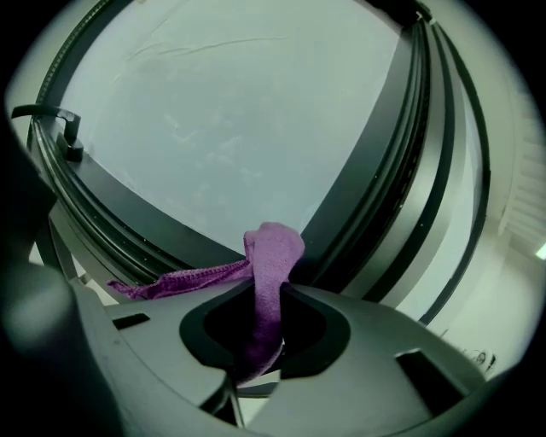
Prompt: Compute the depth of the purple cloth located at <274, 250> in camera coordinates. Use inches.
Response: 4.1

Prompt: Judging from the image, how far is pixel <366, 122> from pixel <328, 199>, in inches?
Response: 4.5

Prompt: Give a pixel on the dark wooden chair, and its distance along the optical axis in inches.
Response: not visible

